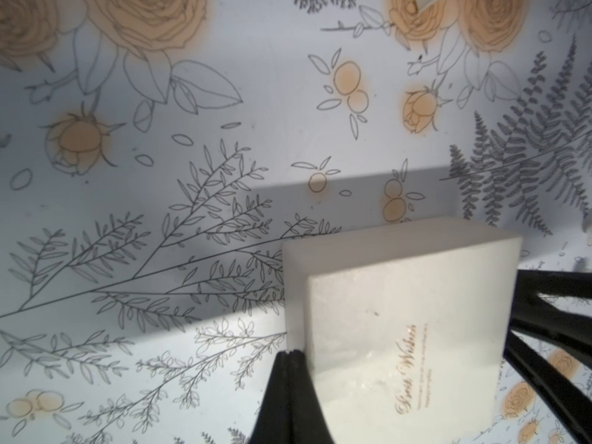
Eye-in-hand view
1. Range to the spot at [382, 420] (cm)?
Depth: 10.3cm.
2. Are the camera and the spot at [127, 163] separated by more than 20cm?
No.
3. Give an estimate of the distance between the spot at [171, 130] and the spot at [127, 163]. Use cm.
Around 2.0cm, point to point.
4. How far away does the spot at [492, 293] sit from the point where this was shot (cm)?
10.6cm or so.
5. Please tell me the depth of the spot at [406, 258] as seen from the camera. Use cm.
Somewhere near 9.3cm.
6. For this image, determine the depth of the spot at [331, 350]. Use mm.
90mm.
